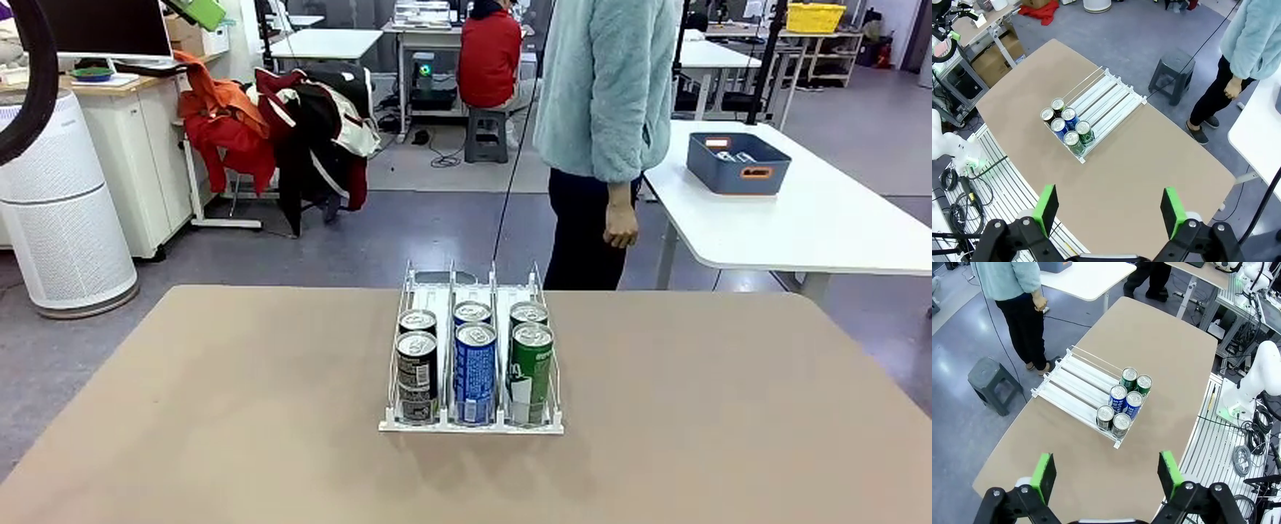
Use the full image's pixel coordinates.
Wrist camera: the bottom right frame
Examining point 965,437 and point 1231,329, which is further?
point 1231,329

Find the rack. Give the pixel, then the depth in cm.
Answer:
(1074, 380), 75.7 cm

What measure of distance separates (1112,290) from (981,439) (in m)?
2.460

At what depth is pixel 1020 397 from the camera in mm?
1686

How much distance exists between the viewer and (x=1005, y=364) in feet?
6.080

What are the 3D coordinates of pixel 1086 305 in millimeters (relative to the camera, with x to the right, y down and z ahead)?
(-278, -1144, 2328)

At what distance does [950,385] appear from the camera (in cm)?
168.6

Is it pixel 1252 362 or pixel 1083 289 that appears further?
pixel 1252 362

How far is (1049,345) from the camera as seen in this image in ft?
6.558

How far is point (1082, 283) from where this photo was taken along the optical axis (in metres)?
1.091

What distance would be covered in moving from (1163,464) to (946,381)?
8.119ft

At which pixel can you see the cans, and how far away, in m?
(1126, 401), 0.575 m

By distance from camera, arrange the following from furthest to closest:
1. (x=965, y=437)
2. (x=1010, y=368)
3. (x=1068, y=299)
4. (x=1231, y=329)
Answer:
1. (x=1068, y=299)
2. (x=1010, y=368)
3. (x=1231, y=329)
4. (x=965, y=437)

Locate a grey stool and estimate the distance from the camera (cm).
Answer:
(993,385), 131.2 cm

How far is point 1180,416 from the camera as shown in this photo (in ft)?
2.354

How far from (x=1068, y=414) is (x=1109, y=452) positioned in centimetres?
20.3

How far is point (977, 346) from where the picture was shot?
76.64 inches

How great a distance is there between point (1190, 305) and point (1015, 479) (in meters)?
2.900

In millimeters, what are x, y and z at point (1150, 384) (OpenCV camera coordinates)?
(133, -31, 608)

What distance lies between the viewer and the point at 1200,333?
938 millimetres
